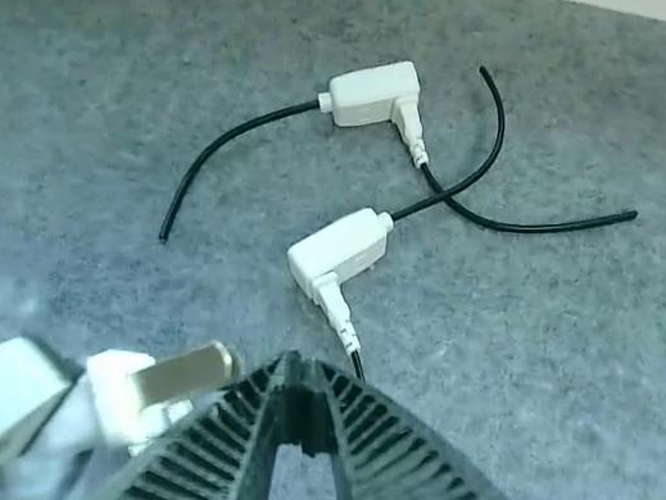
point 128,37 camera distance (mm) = 391
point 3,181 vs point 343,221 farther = point 3,181
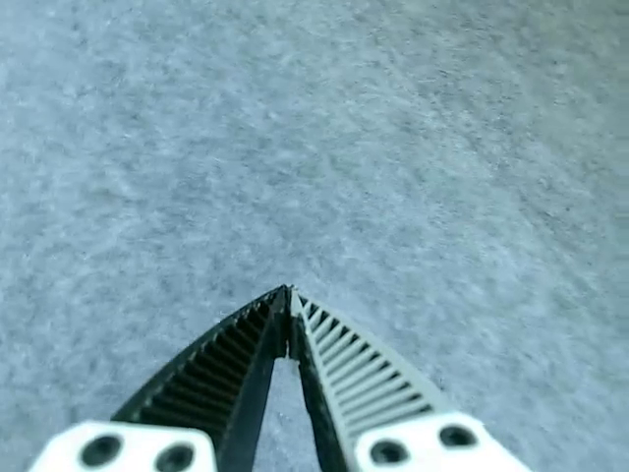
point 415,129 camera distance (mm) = 213
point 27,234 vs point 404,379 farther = point 27,234
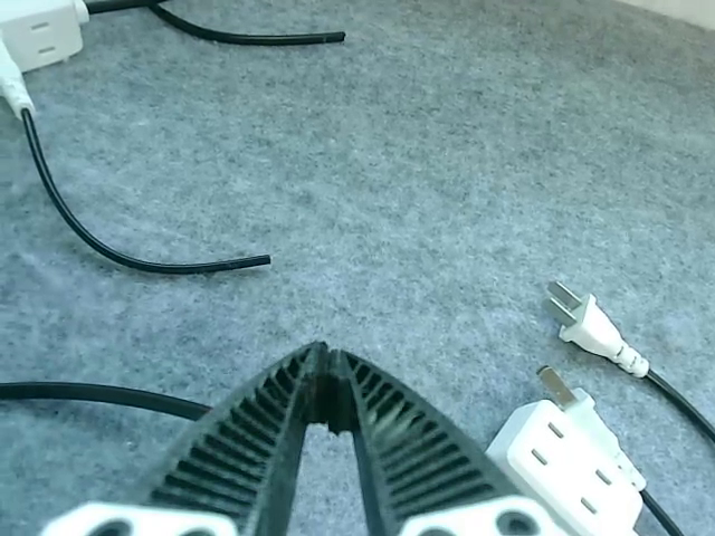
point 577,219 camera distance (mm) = 269
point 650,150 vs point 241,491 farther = point 650,150
